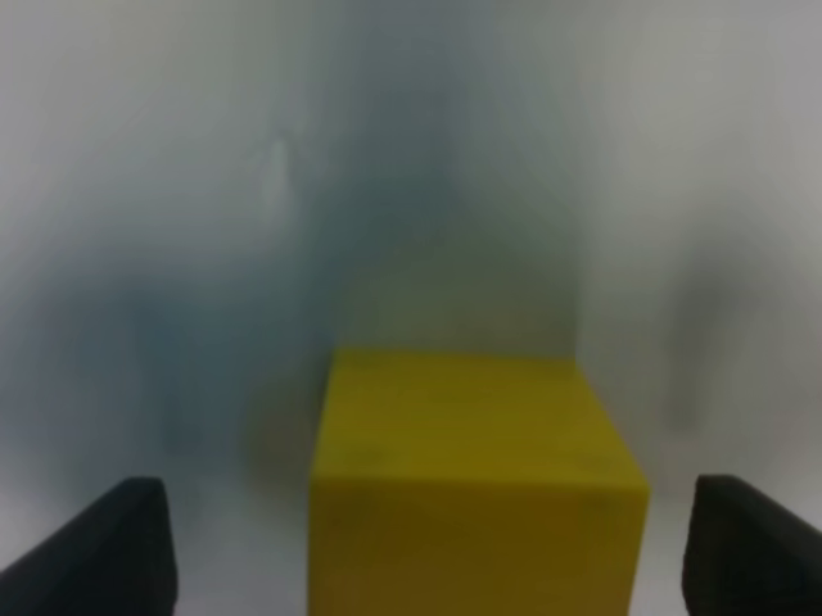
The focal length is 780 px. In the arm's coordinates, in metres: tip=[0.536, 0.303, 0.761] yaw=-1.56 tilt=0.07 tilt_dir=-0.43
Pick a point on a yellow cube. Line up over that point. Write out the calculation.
Yellow cube: pixel (475, 475)
Spot straight below the gripper: (439, 502)
Offset right in the picture ≈ 0.004 m
Offset up in the picture ≈ 0.016 m
Picture right, in the arm's axes = (cos(yaw), sin(yaw)) = (cos(-1.56), sin(-1.56)) = (0.011, -1.000)
Picture up, in the arm's axes = (-sin(yaw), cos(yaw)) = (1.000, 0.011)
Move = offset right × picture right + offset up × picture up = 0.004 × (0.011, -1.000) + 0.016 × (1.000, 0.011) = (0.016, -0.004) m
Goal = tip + move = (0.536, 0.303) + (0.016, -0.004) = (0.552, 0.299) m
Length of the move = √(0.016² + (-0.004)²) = 0.016 m
Lined up to begin with (within 0.02 m)? 0.016 < 0.02, so yes
